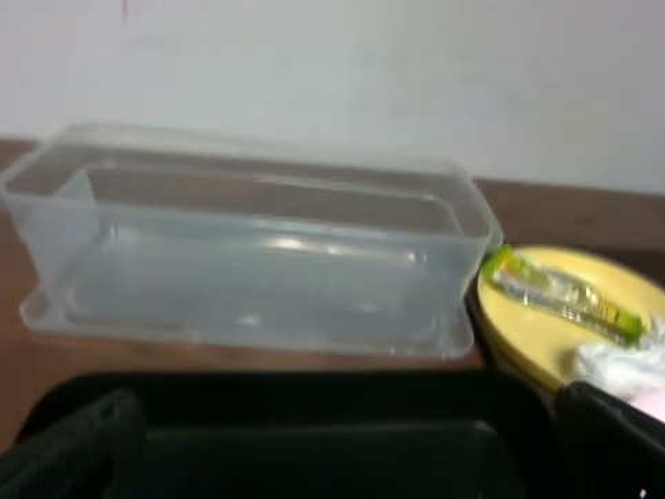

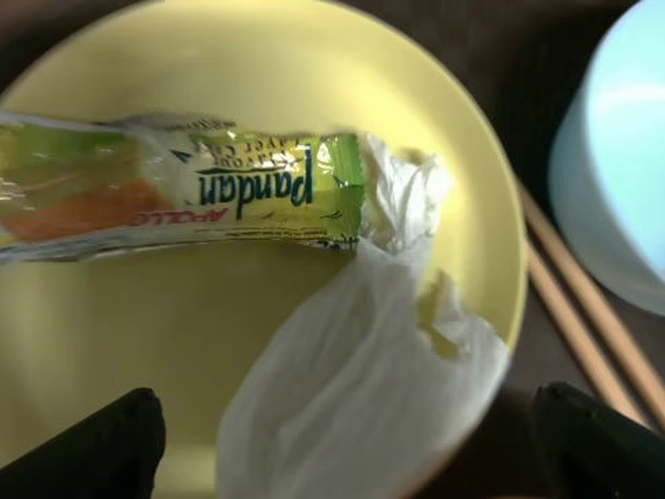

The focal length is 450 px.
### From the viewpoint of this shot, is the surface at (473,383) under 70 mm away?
No.

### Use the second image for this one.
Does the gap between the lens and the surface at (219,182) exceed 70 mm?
Yes.

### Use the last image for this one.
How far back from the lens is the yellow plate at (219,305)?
160 mm.

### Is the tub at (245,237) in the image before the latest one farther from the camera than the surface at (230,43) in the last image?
Yes.

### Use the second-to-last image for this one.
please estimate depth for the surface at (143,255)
288 mm.

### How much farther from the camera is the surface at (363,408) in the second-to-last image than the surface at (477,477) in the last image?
122 mm.

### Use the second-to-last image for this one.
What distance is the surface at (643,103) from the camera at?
578 mm.

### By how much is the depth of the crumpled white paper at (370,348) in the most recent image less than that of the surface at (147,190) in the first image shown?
271 mm.

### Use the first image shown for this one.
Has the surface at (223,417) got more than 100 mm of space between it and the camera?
Yes.

